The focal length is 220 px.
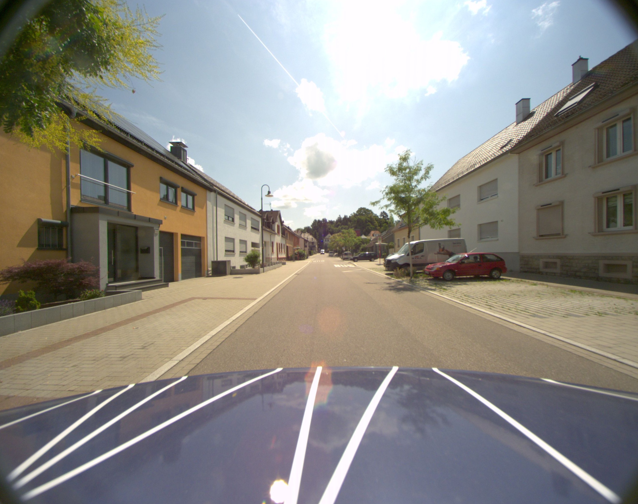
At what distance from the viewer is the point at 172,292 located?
953cm

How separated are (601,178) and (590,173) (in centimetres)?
53

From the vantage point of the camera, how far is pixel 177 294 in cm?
909

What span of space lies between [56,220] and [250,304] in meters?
6.90

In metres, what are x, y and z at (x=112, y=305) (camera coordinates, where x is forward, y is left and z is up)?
(6.35, 5.83, -1.53)

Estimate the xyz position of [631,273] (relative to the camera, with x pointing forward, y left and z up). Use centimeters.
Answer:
(838, -1174, -82)

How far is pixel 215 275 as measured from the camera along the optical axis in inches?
647

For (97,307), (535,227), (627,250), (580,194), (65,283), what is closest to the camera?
(97,307)

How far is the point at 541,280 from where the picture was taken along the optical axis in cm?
1111

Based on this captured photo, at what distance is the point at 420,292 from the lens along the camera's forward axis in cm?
931

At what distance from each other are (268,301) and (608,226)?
47.3 feet

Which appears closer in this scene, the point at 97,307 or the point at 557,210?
the point at 97,307

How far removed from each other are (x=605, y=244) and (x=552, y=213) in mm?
2651

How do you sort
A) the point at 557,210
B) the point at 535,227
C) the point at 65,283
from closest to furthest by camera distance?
the point at 65,283, the point at 557,210, the point at 535,227

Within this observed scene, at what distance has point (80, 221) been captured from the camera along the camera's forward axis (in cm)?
773

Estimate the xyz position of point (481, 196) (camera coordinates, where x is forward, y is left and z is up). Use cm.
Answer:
(1671, -1206, 408)

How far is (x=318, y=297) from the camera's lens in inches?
335

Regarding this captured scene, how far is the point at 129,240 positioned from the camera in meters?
10.2

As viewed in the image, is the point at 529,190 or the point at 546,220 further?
the point at 529,190

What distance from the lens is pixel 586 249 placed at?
9.85m

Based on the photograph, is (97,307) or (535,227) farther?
(535,227)

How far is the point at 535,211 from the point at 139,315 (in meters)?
18.2

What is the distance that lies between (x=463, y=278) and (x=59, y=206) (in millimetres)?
16483
